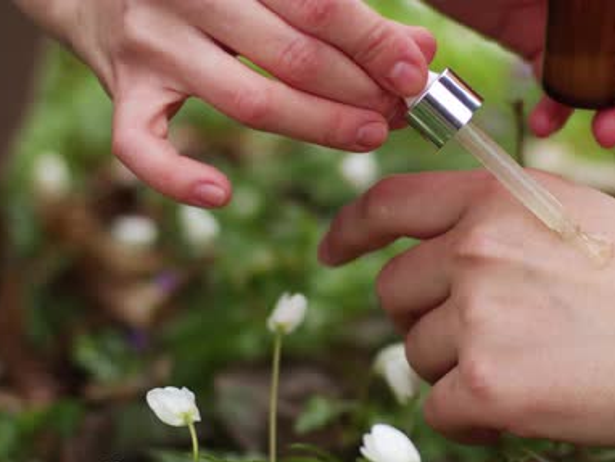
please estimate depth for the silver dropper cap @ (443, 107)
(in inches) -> It's 17.4 in away.
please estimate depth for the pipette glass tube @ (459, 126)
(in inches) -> It's 17.4 in away.
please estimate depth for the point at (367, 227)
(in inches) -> It's 19.2 in away.
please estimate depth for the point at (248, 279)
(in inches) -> It's 25.9 in away.
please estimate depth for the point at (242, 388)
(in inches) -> It's 22.5 in away.
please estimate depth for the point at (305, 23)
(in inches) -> It's 17.3 in away.
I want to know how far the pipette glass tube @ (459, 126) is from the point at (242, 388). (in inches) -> My estimate is 6.7 in.
